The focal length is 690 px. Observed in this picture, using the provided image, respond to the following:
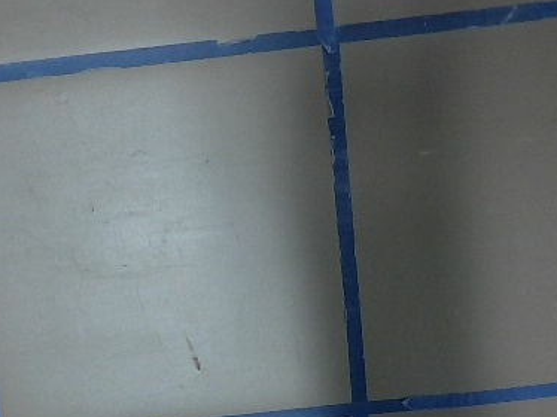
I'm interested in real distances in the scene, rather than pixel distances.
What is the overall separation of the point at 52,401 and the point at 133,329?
0.074m

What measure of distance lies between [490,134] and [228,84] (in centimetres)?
15.7

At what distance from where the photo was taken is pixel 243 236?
42.2 cm

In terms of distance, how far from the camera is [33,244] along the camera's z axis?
1.377ft

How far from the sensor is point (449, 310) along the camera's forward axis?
1.437ft

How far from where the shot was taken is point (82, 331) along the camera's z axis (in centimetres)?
43.5

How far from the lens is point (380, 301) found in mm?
435

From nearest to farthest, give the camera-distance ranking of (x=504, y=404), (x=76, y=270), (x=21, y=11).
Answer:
(x=21, y=11)
(x=76, y=270)
(x=504, y=404)

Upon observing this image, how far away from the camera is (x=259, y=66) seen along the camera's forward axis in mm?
398

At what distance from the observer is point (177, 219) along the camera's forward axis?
419 mm

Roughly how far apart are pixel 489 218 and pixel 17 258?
290mm

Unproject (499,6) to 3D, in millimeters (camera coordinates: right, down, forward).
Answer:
(125, -114, 394)

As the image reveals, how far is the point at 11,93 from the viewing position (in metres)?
0.398

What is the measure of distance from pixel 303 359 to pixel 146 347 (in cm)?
10.0

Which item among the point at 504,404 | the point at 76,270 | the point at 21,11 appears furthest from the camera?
the point at 504,404

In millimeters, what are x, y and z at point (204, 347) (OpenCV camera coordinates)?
(-47, 89, 440)

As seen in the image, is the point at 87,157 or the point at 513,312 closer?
the point at 87,157

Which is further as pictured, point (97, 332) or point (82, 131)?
point (97, 332)

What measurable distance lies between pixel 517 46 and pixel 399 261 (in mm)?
143

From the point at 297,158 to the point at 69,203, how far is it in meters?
0.140

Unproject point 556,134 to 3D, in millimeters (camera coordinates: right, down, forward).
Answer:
(164, -44, 413)

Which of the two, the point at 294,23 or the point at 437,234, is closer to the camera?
the point at 294,23

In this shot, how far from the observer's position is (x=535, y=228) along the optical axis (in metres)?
0.427
